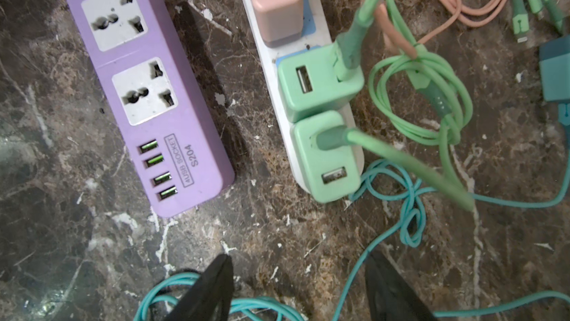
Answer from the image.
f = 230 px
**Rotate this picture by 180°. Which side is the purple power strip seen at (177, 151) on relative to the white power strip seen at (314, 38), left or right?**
Right

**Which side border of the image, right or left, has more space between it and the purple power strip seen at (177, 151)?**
Right

